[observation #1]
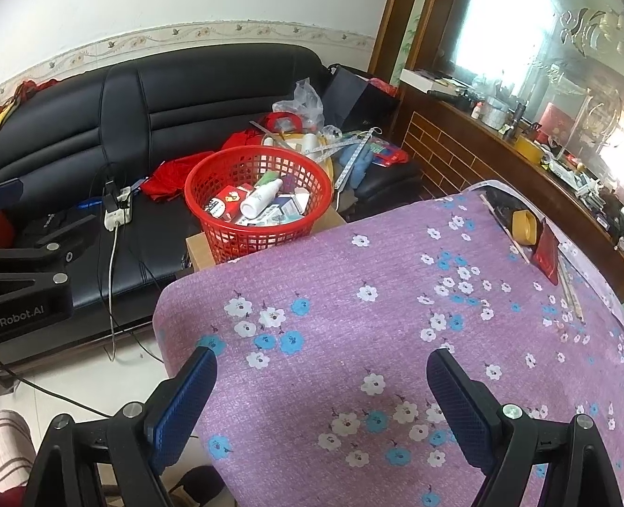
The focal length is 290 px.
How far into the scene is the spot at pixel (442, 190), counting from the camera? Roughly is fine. ~1057 millimetres
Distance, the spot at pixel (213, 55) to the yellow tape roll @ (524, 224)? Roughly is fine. ~1207 millimetres
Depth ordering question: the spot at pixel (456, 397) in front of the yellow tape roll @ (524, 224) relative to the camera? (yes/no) Yes
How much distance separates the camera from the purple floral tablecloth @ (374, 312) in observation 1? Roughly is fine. ~308 millimetres
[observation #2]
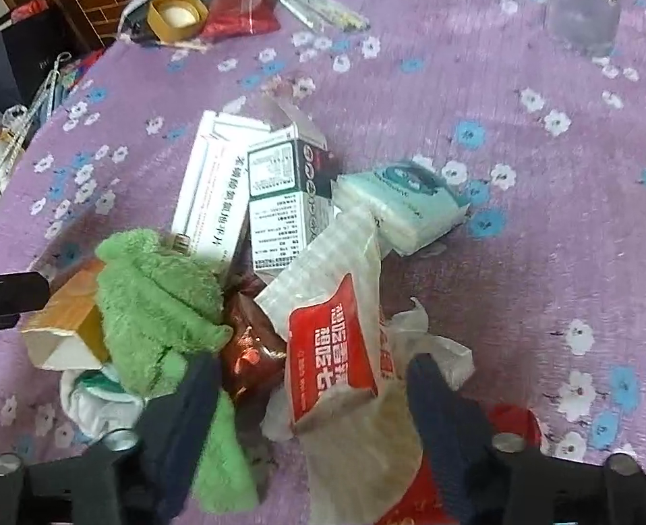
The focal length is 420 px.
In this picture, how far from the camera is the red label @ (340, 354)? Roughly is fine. ~154 millimetres
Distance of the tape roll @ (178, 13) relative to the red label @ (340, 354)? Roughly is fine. ~463 millimetres
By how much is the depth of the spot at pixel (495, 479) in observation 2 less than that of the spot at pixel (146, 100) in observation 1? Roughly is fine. 782 millimetres
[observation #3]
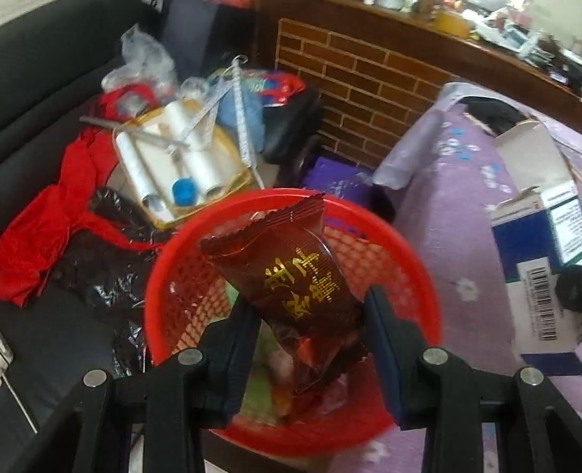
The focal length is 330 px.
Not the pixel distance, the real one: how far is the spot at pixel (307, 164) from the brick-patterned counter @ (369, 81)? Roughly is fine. ~337 millimetres
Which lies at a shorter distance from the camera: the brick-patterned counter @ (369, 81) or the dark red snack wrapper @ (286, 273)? The dark red snack wrapper
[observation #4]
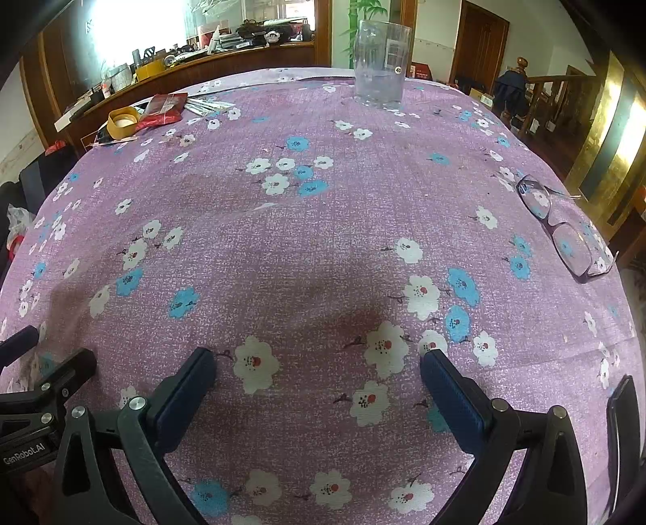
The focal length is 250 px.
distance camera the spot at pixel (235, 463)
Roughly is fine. ~84 millimetres
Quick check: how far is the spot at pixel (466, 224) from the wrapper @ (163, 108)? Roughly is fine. ~500 millimetres
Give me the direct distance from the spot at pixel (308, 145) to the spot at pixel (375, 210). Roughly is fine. ~113 millimetres
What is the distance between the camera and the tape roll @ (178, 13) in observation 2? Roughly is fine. ~415 millimetres
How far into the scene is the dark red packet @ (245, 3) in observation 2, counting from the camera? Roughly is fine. ~415 millimetres
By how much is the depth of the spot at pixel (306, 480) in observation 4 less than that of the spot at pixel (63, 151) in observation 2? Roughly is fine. 300 millimetres
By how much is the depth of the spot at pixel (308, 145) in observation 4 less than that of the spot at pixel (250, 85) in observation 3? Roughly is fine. 680 millimetres
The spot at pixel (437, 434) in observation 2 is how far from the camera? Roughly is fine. ~81 millimetres
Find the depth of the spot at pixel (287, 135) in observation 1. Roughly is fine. ~1016 millimetres
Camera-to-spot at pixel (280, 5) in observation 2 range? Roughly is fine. ~441 millimetres
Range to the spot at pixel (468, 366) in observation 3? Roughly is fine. ~69 millimetres
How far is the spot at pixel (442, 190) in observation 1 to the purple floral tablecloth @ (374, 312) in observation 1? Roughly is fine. ~932 millimetres
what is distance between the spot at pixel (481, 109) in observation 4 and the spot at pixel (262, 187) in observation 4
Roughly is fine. ~492 millimetres
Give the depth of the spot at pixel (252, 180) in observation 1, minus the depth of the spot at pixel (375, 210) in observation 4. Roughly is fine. 316 millimetres
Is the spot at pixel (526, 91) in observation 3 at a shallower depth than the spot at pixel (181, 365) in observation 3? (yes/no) No
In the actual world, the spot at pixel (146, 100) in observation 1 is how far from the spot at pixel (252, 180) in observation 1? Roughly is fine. ~787 millimetres
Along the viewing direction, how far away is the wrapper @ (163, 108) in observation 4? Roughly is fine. ~304 millimetres
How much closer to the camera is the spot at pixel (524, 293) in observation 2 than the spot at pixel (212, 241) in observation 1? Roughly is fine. 171 millimetres
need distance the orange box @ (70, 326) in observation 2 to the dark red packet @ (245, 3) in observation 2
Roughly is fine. ~415 millimetres
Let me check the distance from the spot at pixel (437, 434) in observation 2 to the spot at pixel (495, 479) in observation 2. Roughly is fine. ~18 millimetres
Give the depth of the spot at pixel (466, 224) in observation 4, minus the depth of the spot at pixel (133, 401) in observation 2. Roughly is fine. -38 millimetres
